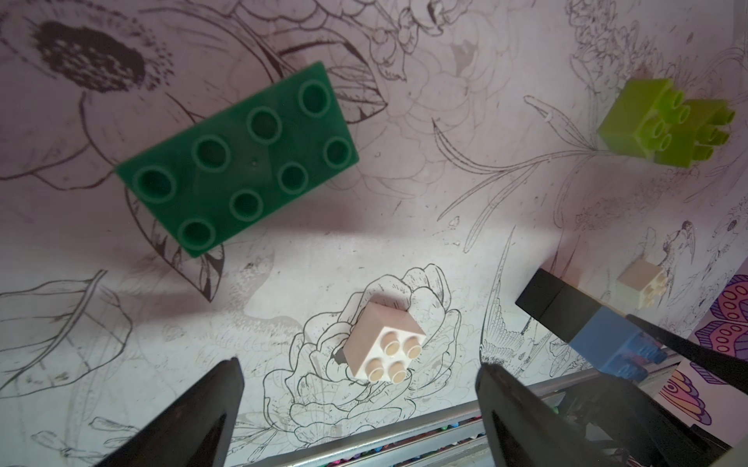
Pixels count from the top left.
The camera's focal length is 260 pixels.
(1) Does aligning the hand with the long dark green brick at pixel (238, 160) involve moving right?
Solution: no
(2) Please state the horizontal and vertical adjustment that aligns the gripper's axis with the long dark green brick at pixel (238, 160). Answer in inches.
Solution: left: 1.4 / up: 2.8
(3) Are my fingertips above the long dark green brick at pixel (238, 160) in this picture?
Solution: no
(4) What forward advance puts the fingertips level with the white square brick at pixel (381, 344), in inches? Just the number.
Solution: 1.2
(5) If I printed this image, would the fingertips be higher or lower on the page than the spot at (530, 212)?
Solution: lower
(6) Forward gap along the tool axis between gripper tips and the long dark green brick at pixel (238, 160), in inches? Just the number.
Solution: 0.5
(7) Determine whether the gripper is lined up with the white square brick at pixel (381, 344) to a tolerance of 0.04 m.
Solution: yes
